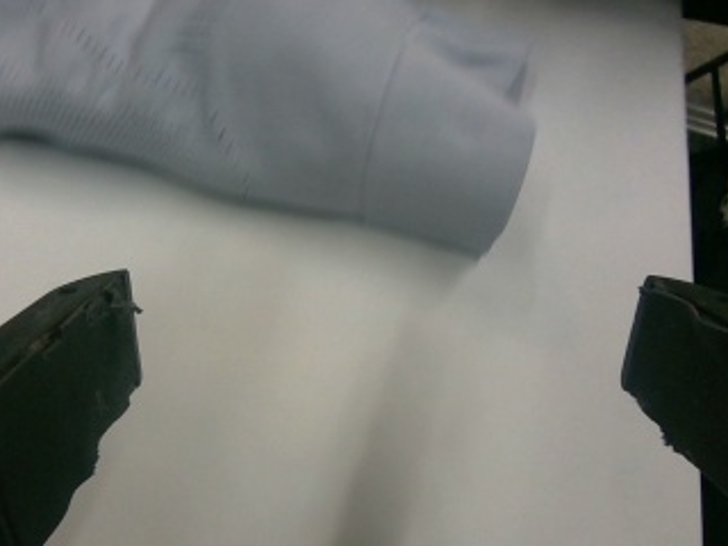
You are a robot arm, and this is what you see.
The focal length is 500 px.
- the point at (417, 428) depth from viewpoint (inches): 7.1
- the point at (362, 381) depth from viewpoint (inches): 7.3
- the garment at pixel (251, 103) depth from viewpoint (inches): 7.5
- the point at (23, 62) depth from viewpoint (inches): 8.0
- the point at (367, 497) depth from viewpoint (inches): 6.5
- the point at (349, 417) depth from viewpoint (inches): 7.0
